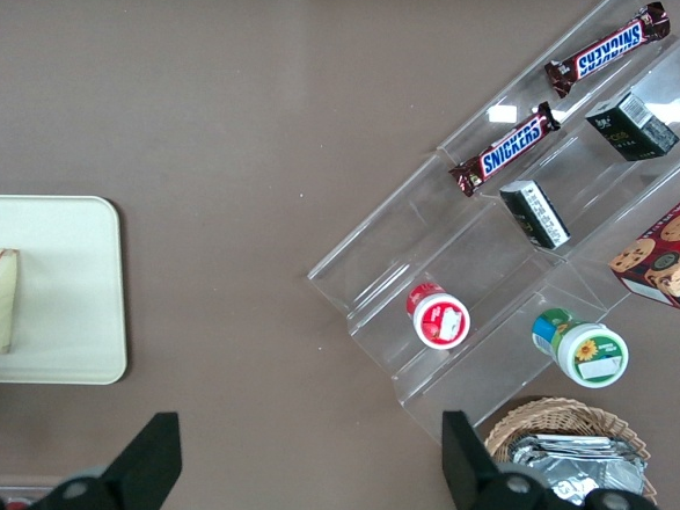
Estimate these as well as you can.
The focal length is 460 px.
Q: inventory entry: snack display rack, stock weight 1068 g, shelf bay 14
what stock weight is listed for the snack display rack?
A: 1068 g
Q: Checking: how far is the point at (x=203, y=415) from my camera right now?
A: 63.5 centimetres
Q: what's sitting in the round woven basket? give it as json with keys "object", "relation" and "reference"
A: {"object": "silver foil-wrapped item", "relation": "in", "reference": "woven basket"}
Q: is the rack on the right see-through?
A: yes, the rack is made of clear plastic.
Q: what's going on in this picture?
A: a robot gripper is over a brownish surface with a clear rack of packaged snacks and small tubs, a woven basket holding something in foil, and a pale tray with a rolled-up food item on it.
